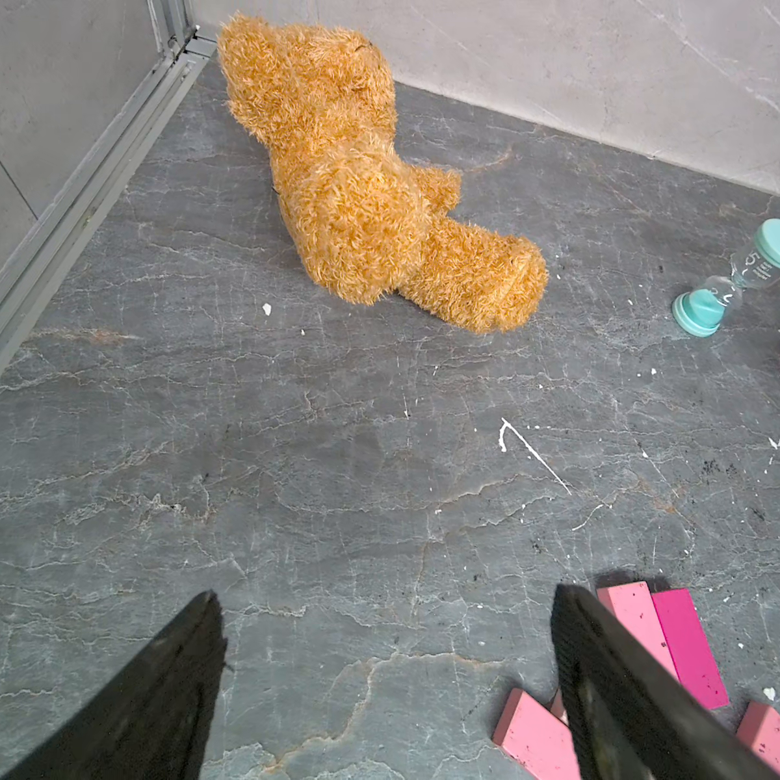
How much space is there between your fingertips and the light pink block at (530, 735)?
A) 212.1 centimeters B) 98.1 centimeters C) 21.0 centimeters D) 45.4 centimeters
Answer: C
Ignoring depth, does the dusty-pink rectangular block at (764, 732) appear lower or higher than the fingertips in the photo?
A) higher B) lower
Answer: B
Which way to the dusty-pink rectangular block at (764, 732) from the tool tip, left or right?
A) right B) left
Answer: A
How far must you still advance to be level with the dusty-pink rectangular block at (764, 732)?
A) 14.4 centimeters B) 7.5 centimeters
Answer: B
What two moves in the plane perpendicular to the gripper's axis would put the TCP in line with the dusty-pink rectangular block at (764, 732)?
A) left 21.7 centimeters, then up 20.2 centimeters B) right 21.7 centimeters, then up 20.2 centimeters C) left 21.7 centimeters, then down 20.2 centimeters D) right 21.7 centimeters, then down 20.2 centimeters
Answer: D
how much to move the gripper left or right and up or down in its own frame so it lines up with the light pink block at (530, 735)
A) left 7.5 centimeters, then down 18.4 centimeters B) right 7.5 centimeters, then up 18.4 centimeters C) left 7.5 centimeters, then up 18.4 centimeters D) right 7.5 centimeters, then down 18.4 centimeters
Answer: D
